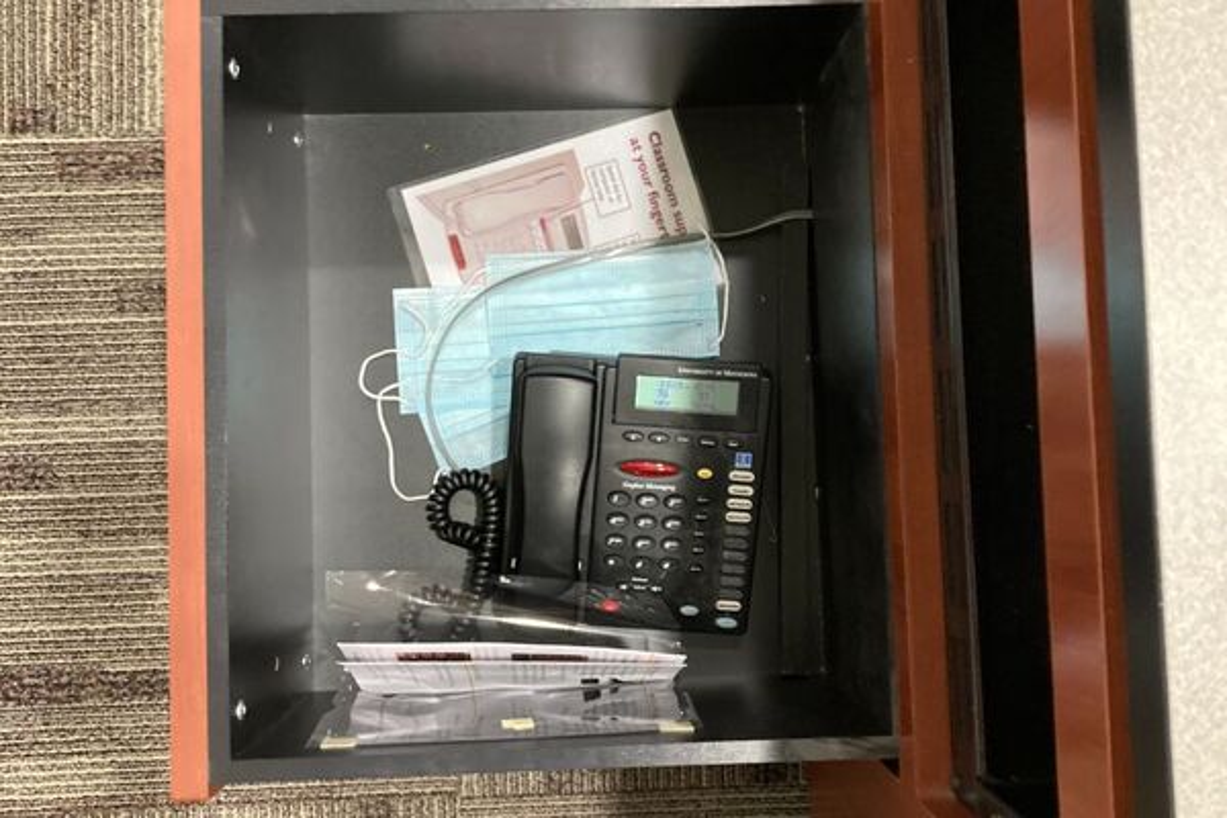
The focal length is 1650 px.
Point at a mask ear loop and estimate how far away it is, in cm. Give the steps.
Position in the image: (383, 422)
Opposite edges: (371, 354), (410, 502)
Span in the image = sqrt((410 - 371)^2 + (502 - 354)^2) = 153 px
Real span: about 11.2 cm
Distance from the camera = focal length * real span / span in the image = 1650 * 11.2 / 153 = 120.8 cm
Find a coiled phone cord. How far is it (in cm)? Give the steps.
Position in the image: (465, 538)
Opposite edges: (452, 639), (477, 471)
Span in the image = sqrt((477 - 452)^2 + (639 - 471)^2) = 170 px
Real span: about 12.1 cm
Distance from the camera = focal length * real span / span in the image = 1650 * 12.1 / 170 = 117.4 cm
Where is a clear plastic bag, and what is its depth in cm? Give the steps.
Position in the image: (506, 714)
Opposite edges: (317, 726), (690, 710)
Span in the image = sqrt((690 - 317)^2 + (726 - 710)^2) = 373 px
Real span: about 23.8 cm
Distance from the camera = focal length * real span / span in the image = 1650 * 23.8 / 373 = 105.3 cm
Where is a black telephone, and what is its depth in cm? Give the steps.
Position in the image: (624, 489)
Opposite edges: (444, 538), (763, 457)
Span in the image = sqrt((763 - 444)^2 + (538 - 457)^2) = 329 px
Real span: about 22.8 cm
Distance from the camera = focal length * real span / span in the image = 1650 * 22.8 / 329 = 114.3 cm
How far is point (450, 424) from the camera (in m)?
1.207
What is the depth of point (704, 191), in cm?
122.7
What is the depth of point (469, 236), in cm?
122.2
